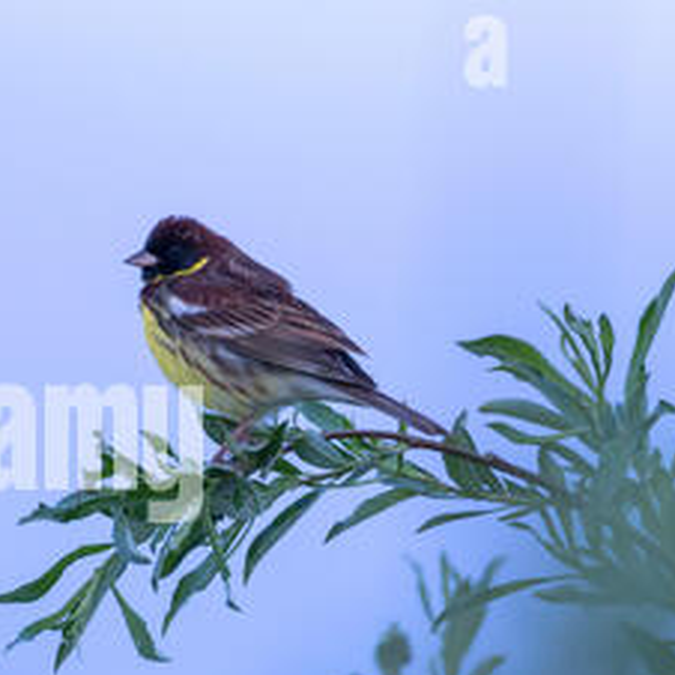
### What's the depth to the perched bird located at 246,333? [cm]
97.8

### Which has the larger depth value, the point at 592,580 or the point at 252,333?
point at 252,333

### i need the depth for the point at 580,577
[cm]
61.5

